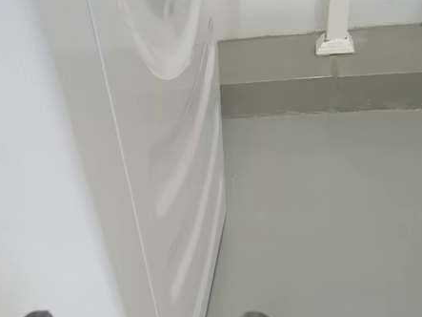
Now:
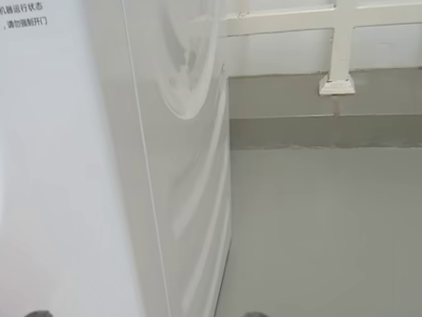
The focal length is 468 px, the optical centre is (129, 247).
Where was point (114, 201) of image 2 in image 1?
[73, 176]
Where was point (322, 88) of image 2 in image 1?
[319, 48]
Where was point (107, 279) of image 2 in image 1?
[74, 270]
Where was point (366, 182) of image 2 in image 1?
[369, 148]
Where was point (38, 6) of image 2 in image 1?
out of view
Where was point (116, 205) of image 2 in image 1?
[76, 181]
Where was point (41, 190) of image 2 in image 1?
out of view
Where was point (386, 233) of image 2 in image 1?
[392, 202]
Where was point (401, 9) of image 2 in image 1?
out of view
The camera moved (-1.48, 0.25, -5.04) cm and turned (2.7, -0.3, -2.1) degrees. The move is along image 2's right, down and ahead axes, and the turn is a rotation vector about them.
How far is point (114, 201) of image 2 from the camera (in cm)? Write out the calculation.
Same point in image 1: (73, 176)
Lens distortion: small
Corrected for the turn = (73, 176) rotated by (-2.7, 0.3, 2.1) degrees = (78, 197)
Shift in x = 78 - 114 = -36 px
Pixels from centre = 78 - 129 = -51 px
Depth = (focal length × move right - pixels from centre × move ahead) / shift = (468 × (-1.48) - (-51) × (-5.04)) / (-36) = (-692.64 - 257.04) / (-36) = -949.68 / (-36) = 26.4 cm
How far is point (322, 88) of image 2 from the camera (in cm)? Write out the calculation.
Same point in image 1: (319, 48)
Lens distortion: small
Corrected for the turn = (319, 48) rotated by (-2.7, 0.3, 2.1) degrees = (325, 80)
Shift in y = 80 - 88 = -8 px, too small to triangulate
Depth by eye ≈ 92.0 cm
